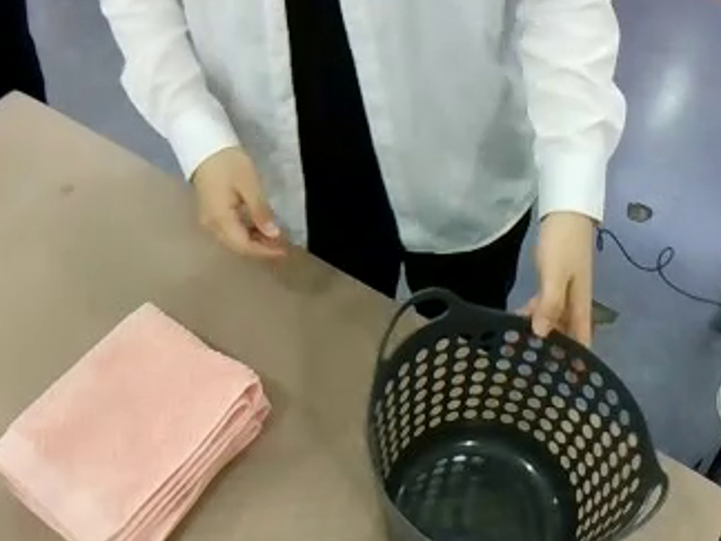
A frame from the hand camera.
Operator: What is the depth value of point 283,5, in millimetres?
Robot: roughly 754 millimetres
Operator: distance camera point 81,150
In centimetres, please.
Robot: roughly 110.9 centimetres
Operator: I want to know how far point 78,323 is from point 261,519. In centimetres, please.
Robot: roughly 33.6 centimetres
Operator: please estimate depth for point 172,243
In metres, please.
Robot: roughly 1.008 metres
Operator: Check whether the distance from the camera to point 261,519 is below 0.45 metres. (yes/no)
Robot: no
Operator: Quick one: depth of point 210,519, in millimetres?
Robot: roughly 790 millimetres
